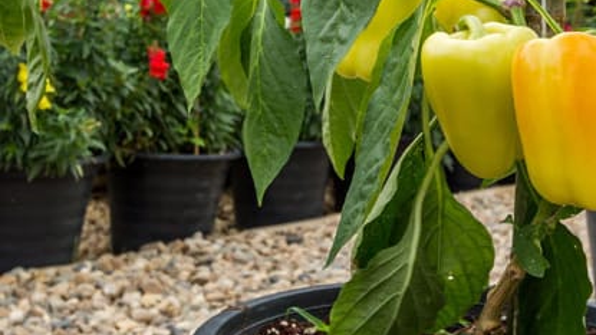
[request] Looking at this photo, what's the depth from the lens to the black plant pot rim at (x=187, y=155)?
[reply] ~317 cm
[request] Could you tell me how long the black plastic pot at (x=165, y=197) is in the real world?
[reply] ~30 cm
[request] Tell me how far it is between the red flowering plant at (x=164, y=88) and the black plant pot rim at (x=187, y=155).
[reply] ~15 cm
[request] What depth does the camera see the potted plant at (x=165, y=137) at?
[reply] ~322 cm
